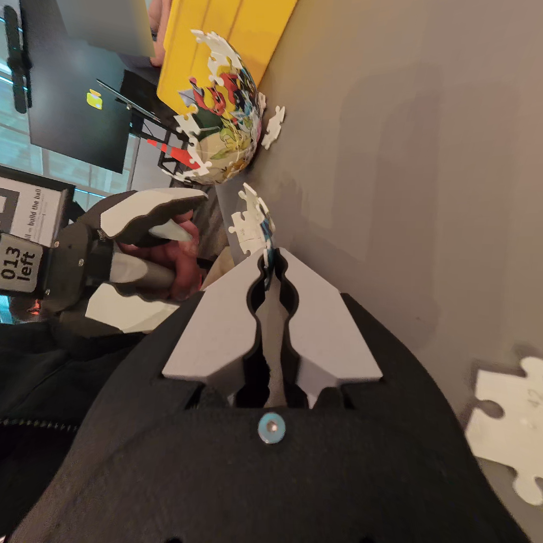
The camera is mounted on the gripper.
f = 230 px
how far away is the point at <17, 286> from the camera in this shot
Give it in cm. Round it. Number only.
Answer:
17
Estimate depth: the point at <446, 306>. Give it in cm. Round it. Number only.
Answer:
9
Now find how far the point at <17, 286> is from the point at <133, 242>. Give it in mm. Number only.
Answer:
86
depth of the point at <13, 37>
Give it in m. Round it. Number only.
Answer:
2.11
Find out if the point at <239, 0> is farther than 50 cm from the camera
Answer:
no
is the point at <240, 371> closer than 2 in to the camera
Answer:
no
